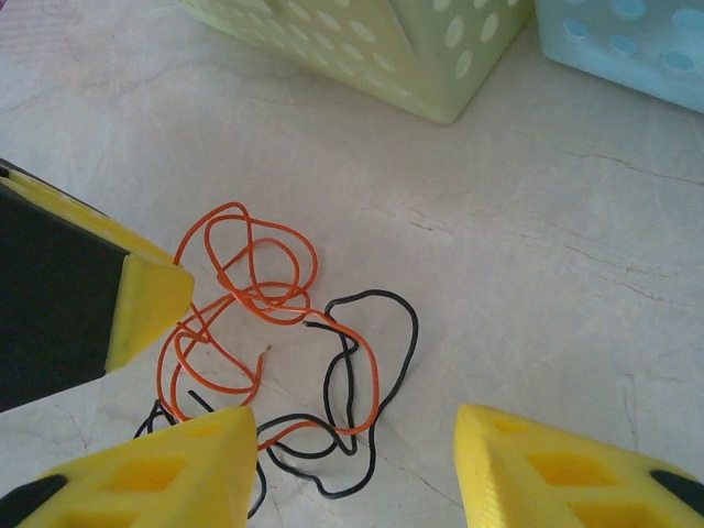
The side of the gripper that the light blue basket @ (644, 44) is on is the right.
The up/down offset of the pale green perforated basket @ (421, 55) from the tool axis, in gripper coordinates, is 7 cm up.
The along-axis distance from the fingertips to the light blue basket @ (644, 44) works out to 6 cm.
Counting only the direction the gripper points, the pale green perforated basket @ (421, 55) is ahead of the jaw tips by 7 cm.
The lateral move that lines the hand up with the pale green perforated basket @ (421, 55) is 2 cm right.
